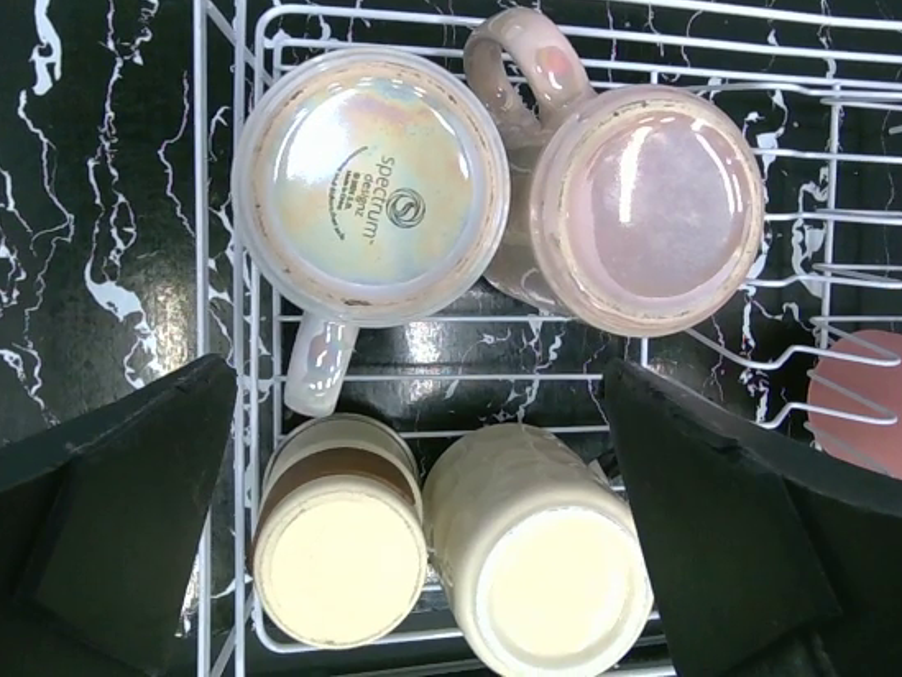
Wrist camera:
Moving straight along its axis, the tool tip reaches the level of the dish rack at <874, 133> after 239 mm.
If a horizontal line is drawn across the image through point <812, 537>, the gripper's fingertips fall above it.
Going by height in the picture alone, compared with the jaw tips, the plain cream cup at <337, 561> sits lower.
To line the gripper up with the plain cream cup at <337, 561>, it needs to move 32 mm left.
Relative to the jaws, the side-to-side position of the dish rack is 269 mm right.
